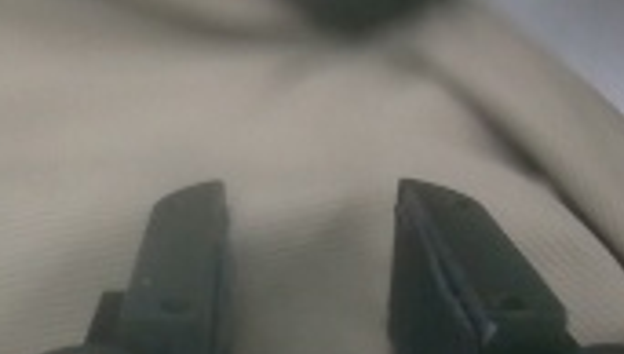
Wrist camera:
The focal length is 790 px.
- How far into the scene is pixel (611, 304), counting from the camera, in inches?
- 4.2 in
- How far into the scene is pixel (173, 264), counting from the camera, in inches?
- 3.2 in
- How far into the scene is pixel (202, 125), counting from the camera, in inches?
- 4.6 in
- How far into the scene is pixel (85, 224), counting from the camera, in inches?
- 4.1 in
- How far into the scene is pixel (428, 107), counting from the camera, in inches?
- 4.7 in
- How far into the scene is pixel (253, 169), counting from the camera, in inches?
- 4.3 in
